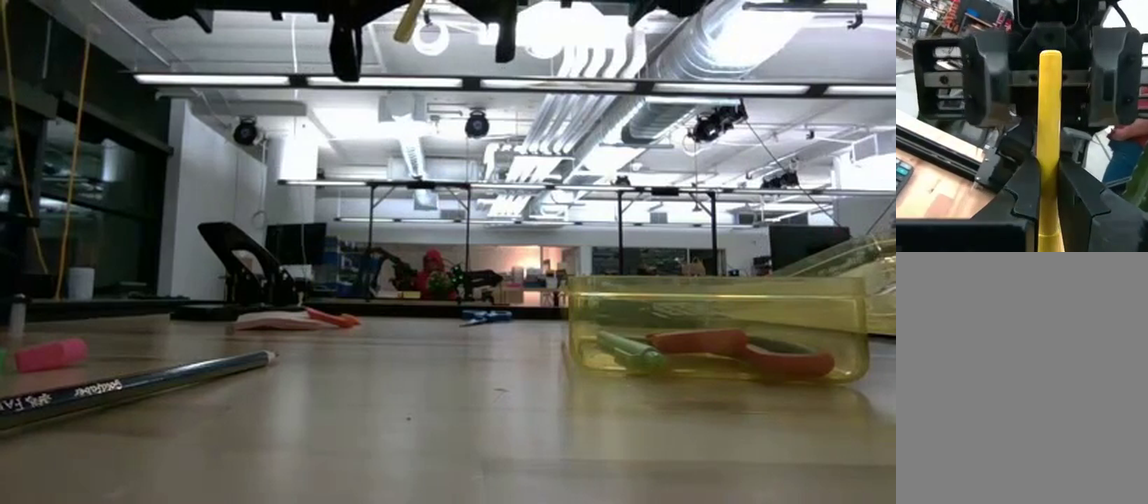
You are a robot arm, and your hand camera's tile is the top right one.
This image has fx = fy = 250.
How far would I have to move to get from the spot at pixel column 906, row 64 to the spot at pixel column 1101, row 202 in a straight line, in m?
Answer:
4.568 m.
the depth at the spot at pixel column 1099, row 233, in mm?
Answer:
61 mm.
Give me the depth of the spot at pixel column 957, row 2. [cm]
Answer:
498.5 cm.
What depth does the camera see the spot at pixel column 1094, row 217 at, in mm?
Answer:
64 mm.
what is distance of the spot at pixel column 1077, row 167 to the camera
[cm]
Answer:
9.3 cm.
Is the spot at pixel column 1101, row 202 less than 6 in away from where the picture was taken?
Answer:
Yes.
